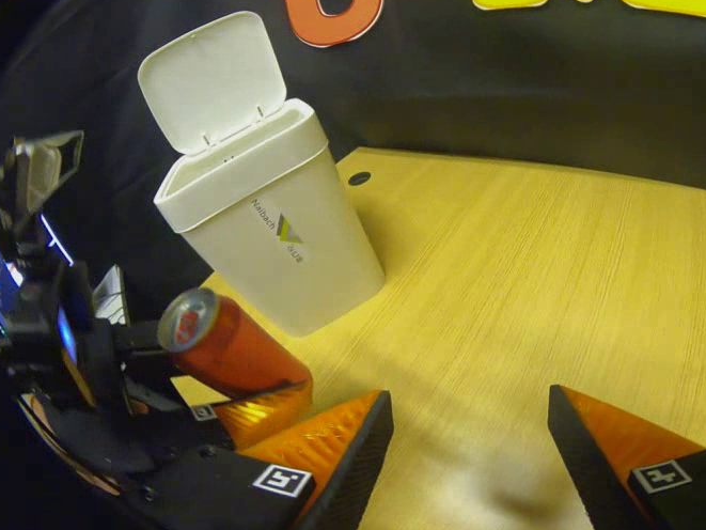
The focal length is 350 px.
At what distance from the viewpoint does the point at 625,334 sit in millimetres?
282

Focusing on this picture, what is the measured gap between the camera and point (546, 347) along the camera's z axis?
0.33 m

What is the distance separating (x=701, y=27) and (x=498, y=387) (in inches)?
22.39

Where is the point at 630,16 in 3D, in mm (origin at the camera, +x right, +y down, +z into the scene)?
(303, -360, 205)

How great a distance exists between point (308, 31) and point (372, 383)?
0.80 meters

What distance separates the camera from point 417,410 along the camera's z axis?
348 mm

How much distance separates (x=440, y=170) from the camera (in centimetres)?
66.3

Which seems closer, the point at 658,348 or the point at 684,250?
the point at 658,348

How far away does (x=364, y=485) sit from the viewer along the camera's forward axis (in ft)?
0.33

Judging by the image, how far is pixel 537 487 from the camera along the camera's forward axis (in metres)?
0.23

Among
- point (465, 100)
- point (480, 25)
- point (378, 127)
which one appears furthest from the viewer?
point (378, 127)

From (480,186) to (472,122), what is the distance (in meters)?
0.14

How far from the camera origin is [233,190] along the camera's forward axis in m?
0.33

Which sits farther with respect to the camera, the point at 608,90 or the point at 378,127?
the point at 378,127

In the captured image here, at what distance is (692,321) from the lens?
0.785 feet

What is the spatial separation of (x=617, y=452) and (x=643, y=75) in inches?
19.64

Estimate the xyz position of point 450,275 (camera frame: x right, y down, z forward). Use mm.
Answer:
(134, 17, 462)

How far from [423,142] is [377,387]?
1.841ft

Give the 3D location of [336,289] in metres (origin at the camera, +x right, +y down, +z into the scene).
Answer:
(-0.023, 0.036, 0.460)

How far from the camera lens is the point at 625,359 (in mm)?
265

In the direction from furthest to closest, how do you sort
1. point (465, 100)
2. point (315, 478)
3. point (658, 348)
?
point (465, 100) → point (658, 348) → point (315, 478)

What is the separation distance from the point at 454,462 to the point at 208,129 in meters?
0.57

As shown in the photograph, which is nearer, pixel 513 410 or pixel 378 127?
pixel 513 410
